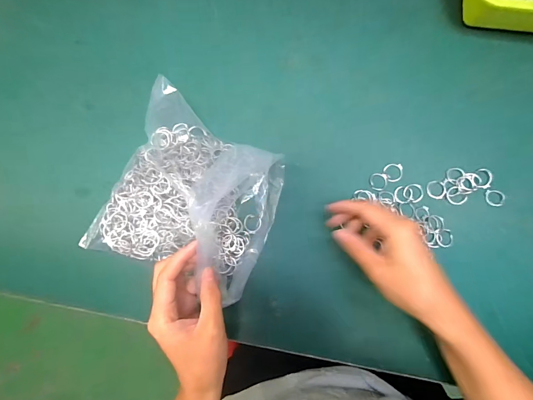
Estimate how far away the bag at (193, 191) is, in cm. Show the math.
Opposite edges: (165, 77), (84, 249)
True span ≈ 21.1 cm
Apparent span = √((165 - 84)² + (249 - 77)²) = 190 px
Focal length ≈ 330 px
Depth = focal length · true span / apparent span = 330 · 21.1 / 190 = 36.6 cm
